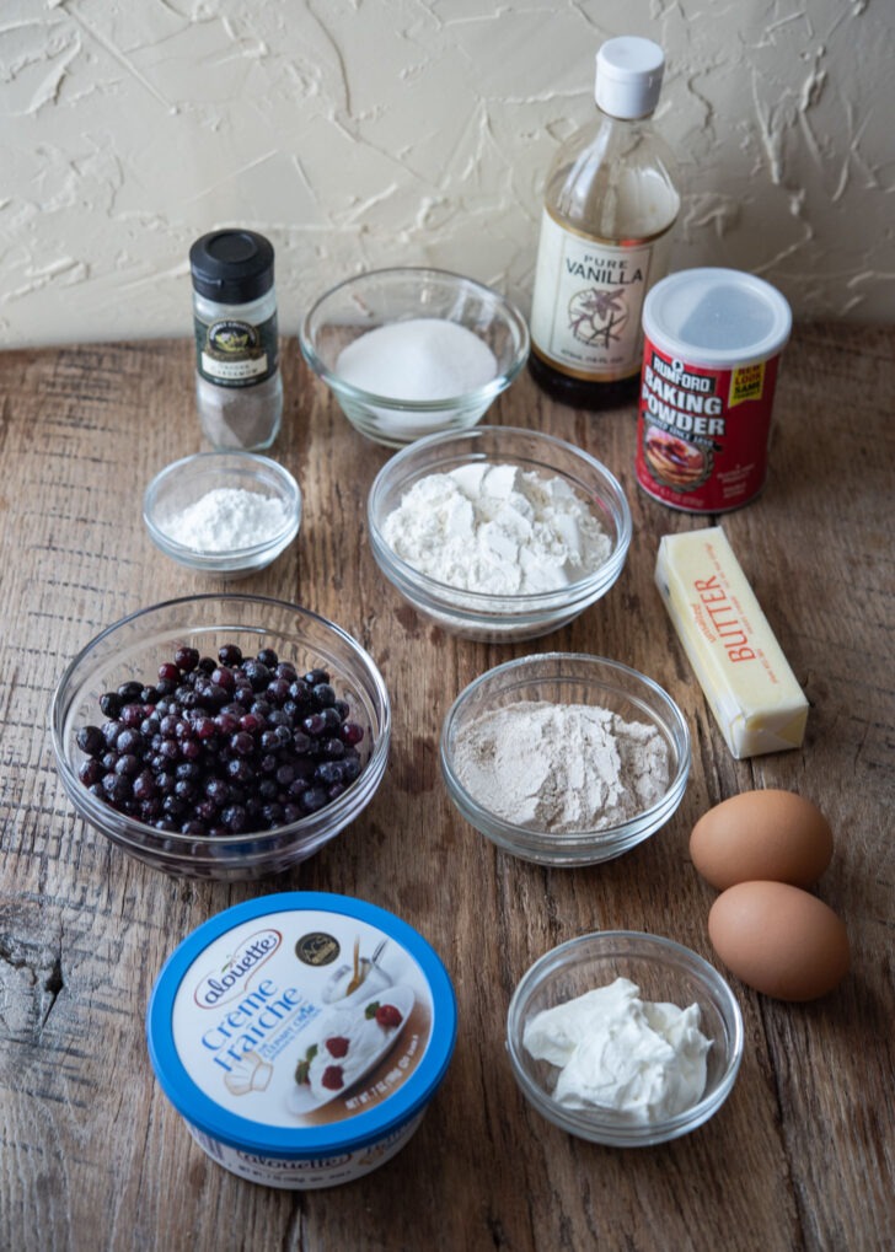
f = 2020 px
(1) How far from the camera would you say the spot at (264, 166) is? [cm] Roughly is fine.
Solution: 102 centimetres
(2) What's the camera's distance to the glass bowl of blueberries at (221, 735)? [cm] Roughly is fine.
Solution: 82 centimetres
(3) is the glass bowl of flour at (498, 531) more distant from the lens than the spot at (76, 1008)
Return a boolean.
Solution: True
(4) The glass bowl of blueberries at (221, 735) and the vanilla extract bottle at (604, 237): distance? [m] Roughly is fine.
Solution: 0.33 metres
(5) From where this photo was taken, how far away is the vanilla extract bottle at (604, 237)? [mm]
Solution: 978 millimetres
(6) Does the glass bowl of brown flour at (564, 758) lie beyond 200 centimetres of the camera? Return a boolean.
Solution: False
